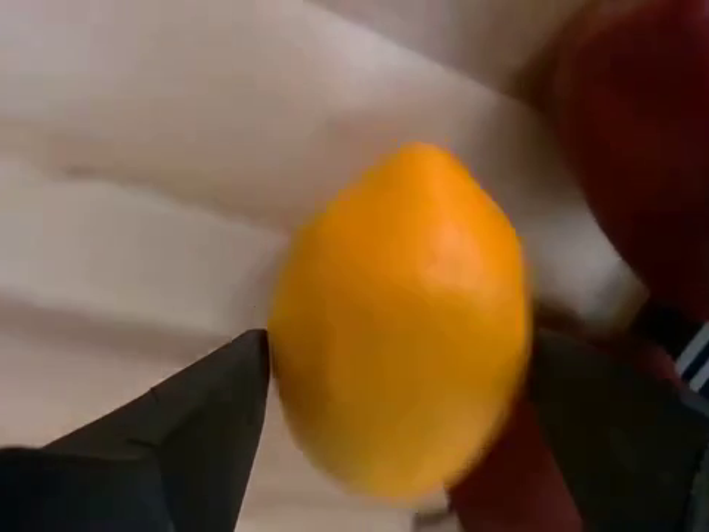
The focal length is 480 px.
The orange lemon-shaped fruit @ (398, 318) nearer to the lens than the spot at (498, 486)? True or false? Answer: true
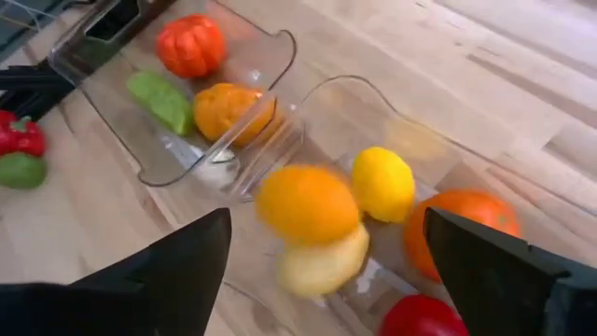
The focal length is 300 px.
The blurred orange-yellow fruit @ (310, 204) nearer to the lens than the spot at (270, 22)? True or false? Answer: true
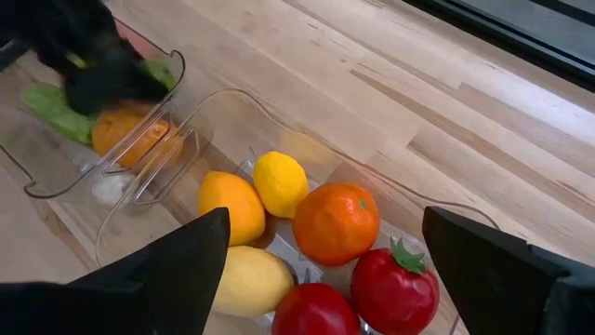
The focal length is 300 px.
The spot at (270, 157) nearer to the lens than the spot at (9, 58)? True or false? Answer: true
